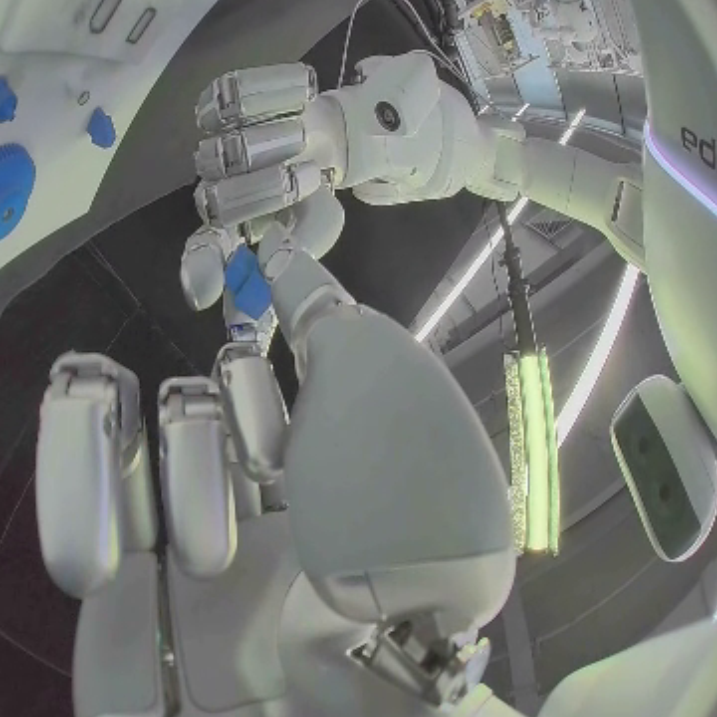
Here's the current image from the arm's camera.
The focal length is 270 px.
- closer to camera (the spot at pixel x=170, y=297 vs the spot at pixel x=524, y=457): the spot at pixel x=524, y=457
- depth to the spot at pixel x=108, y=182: 19.2cm
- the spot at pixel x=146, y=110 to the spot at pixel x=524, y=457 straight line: 80.7cm
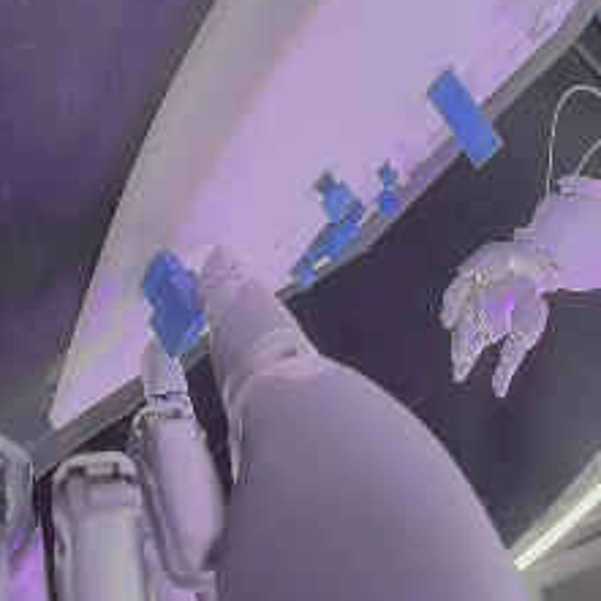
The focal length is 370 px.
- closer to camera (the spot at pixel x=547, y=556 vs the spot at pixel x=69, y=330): the spot at pixel x=69, y=330
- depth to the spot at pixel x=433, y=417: 117.3cm
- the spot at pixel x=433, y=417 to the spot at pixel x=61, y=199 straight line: 125.3cm
